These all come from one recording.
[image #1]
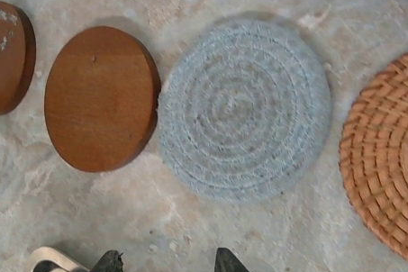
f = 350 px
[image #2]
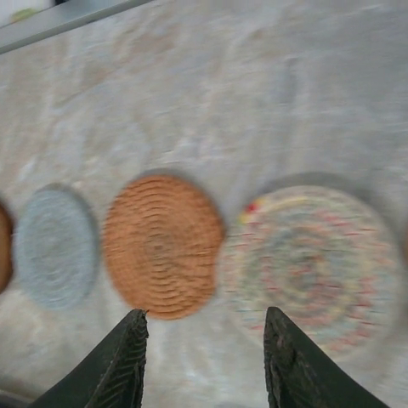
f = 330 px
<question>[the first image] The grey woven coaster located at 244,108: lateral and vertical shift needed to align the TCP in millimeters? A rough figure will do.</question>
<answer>Shift it 45 millimeters to the right and 0 millimeters up.</answer>
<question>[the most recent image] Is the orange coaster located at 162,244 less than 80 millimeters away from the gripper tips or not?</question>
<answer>No</answer>
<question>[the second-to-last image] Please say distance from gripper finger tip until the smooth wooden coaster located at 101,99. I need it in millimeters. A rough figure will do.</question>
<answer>It measures 180 millimeters.</answer>
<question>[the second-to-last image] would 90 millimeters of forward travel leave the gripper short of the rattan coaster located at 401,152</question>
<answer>No</answer>
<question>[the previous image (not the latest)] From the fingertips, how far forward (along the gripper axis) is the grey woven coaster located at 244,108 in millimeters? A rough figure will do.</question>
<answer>120 millimeters forward.</answer>
